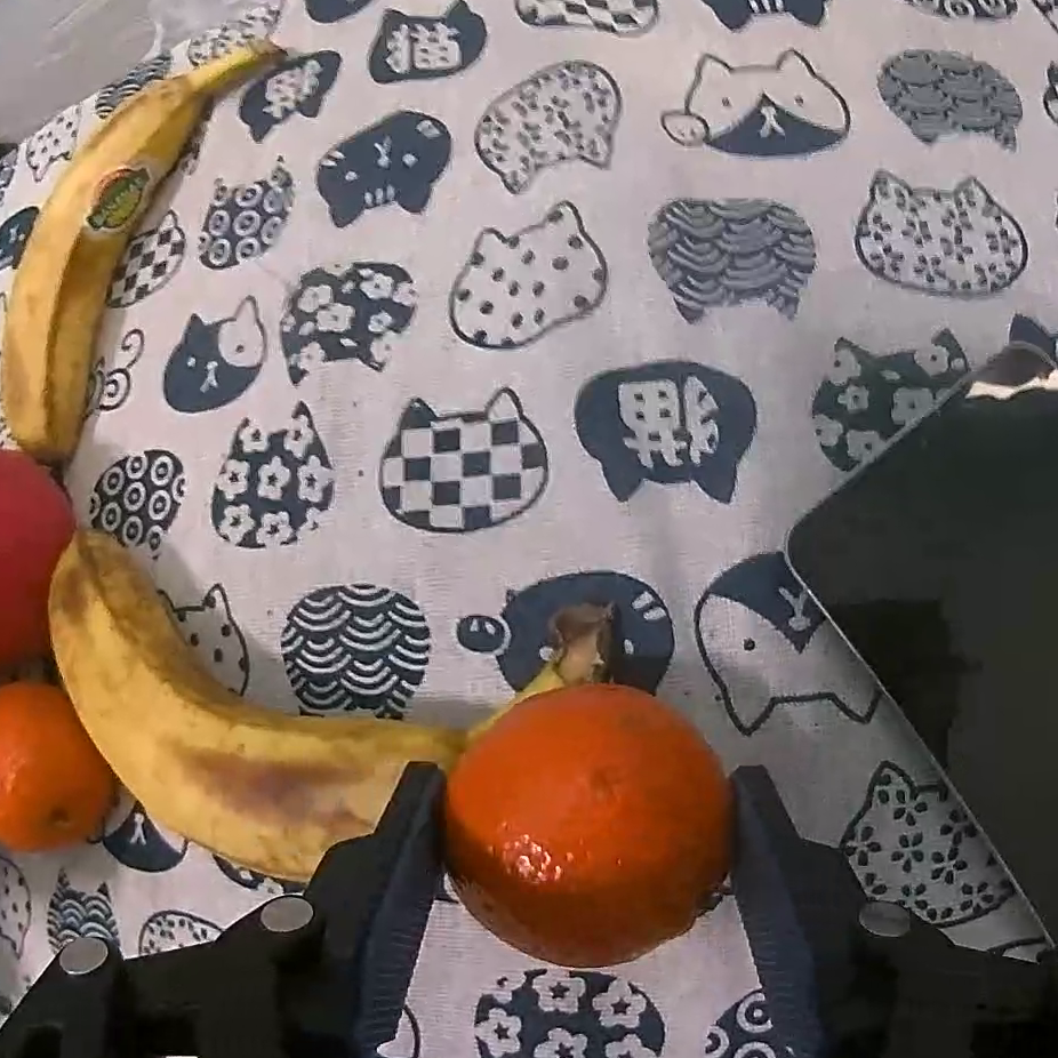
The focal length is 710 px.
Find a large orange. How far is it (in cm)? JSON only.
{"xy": [588, 815], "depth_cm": 9.9}
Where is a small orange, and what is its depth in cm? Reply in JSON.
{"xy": [37, 778], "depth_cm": 13.8}
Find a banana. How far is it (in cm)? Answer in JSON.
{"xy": [126, 160], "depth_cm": 15.9}
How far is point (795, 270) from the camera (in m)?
0.143
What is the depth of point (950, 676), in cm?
12.1
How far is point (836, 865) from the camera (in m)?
0.086
